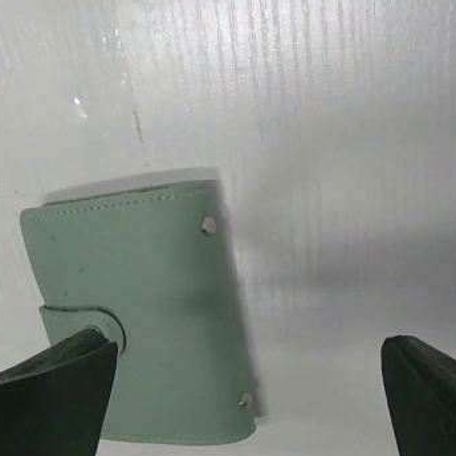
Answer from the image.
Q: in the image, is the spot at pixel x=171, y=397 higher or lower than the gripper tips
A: Lower
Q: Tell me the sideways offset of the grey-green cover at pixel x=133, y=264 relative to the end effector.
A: Left 4.4 cm
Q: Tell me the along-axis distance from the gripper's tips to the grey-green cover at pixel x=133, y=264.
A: Roughly 4.4 cm
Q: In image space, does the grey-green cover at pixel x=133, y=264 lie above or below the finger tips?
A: Above
